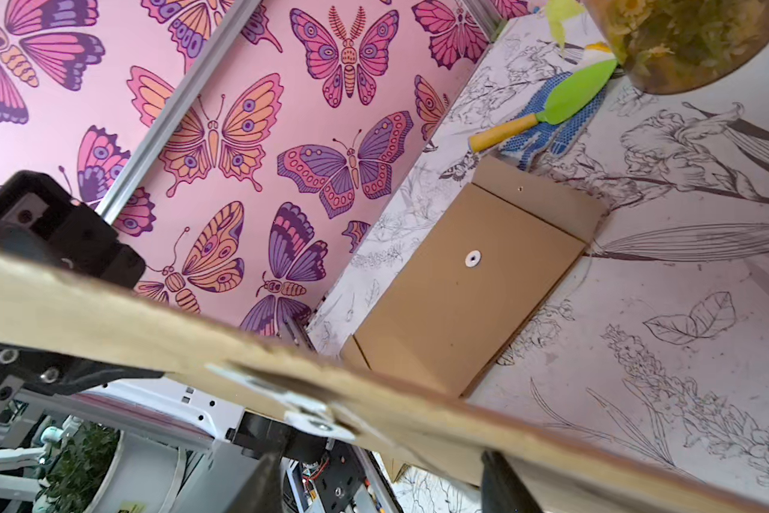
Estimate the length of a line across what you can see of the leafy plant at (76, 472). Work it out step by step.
Physical span ≈ 10.0 cm
Edges: (56, 461), (100, 486)
Span in the image = √((100 − 56)² + (486 − 461)²) = 51 px
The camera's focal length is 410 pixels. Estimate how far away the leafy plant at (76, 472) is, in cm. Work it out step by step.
Distance = focal length × physical span / span in the image = 410 × 10.0 / 51 = 80.4 cm
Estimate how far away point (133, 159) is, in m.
0.65
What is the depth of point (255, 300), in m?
0.84
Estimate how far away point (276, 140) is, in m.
0.76
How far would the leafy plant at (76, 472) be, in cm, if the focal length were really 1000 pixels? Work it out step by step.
Distance = focal length × physical span / span in the image = 1000 × 10.0 / 51 = 196.1 cm
